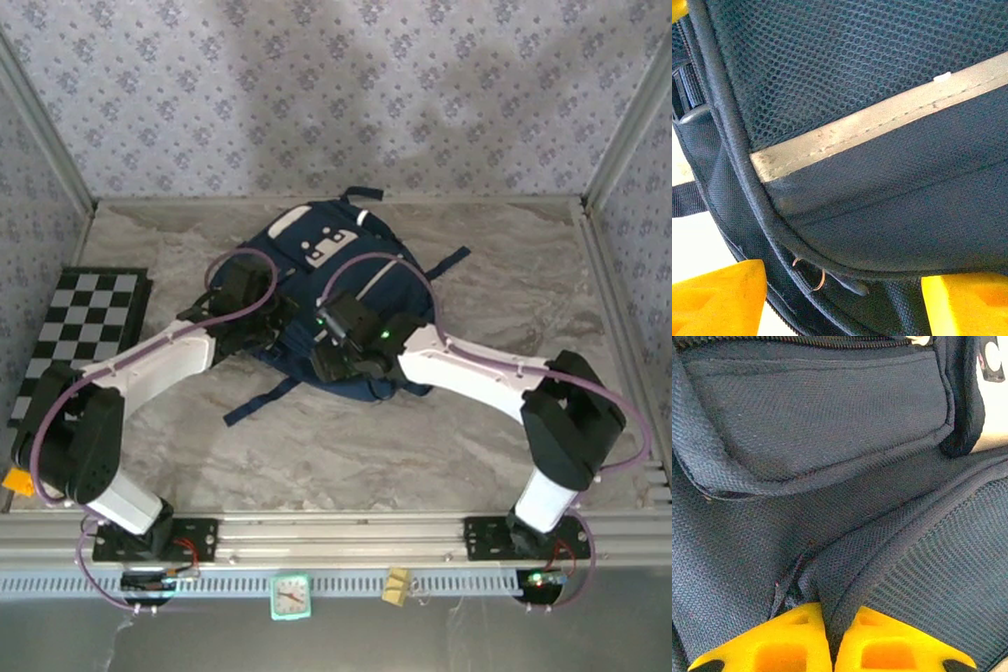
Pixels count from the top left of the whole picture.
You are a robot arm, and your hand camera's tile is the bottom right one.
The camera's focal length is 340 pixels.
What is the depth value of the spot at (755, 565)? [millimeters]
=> roughly 97 mm
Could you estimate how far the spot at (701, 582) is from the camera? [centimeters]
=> roughly 9.1 cm
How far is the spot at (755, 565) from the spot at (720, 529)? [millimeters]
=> roughly 15 mm
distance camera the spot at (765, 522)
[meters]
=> roughly 0.099 m
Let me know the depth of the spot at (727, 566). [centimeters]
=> roughly 9.2 cm
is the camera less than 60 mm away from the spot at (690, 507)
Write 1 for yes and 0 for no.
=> 0
